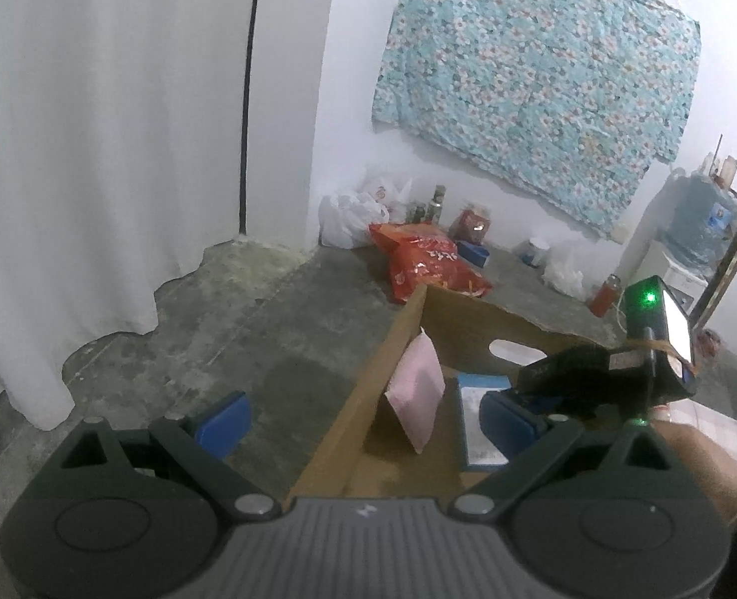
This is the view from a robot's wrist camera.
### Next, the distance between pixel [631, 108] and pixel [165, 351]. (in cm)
194.0

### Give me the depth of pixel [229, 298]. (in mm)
1162

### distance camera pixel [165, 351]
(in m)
0.942

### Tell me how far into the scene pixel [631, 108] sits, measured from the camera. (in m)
1.131

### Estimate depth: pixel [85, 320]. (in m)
0.836

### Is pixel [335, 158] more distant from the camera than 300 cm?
No.

